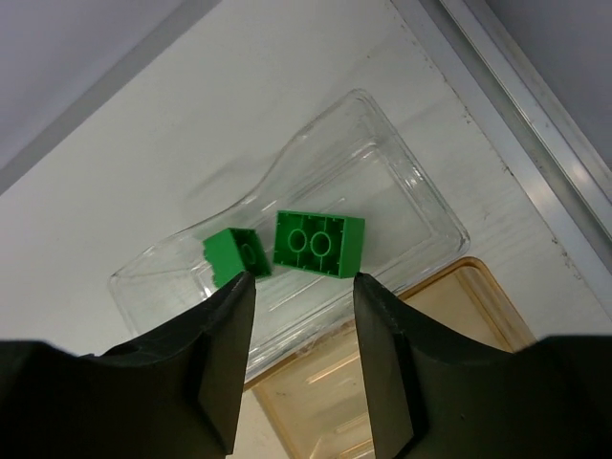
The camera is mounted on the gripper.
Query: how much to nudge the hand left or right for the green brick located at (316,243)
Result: Maybe 0.007m to the right.
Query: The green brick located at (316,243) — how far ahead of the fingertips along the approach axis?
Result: 0.039m ahead.
